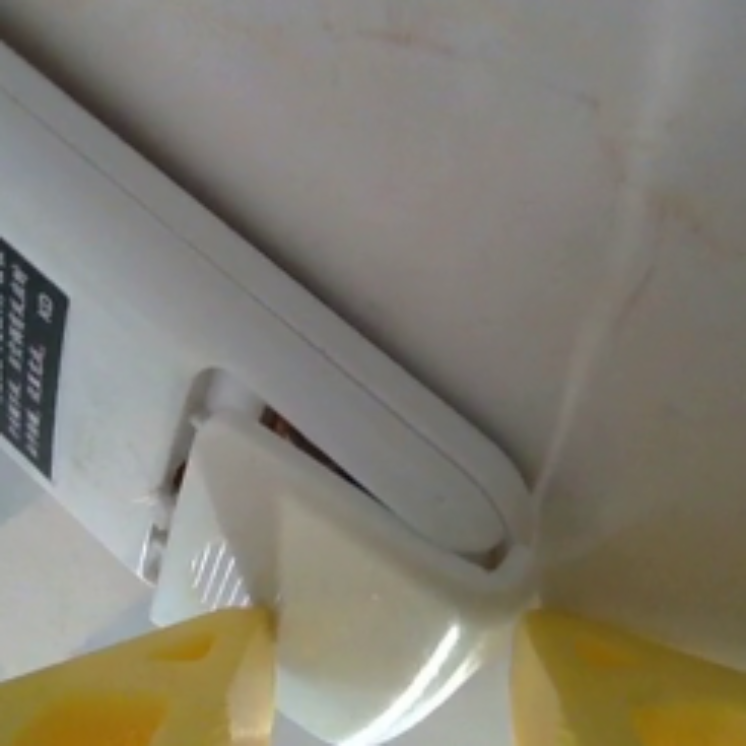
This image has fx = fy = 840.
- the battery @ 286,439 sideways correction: left by 11 millimetres
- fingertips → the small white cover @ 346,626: 12 millimetres
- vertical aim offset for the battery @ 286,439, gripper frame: up by 28 millimetres
